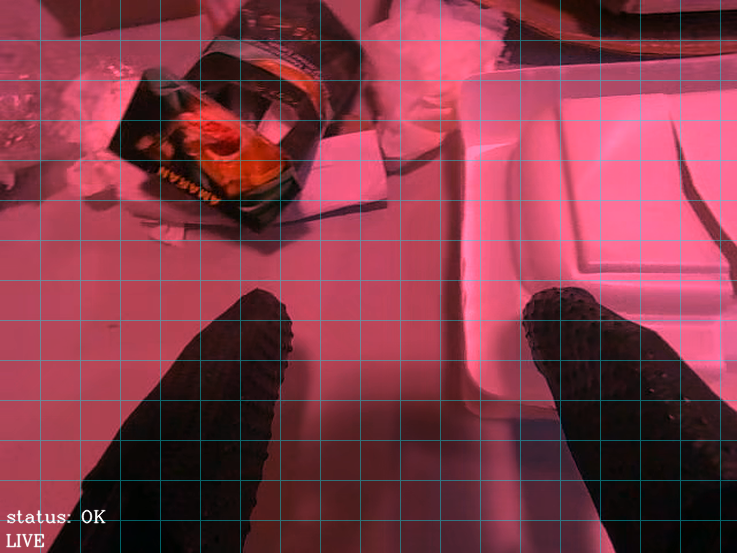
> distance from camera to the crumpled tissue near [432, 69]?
Approx. 173 millimetres
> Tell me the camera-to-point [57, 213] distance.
Approx. 204 millimetres
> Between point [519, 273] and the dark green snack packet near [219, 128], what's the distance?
Approx. 102 millimetres
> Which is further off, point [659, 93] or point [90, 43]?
Point [90, 43]
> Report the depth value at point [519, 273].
Approx. 141 millimetres
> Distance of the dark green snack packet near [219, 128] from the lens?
Approx. 145 millimetres
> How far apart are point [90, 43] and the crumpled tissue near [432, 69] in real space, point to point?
Approx. 160 millimetres
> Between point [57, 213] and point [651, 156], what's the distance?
Approx. 229 millimetres
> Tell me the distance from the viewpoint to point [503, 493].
Approx. 128 millimetres
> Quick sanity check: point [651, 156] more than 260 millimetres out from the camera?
No
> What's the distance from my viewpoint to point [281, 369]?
Approx. 98 millimetres
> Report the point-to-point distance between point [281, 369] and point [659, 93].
Approx. 135 millimetres
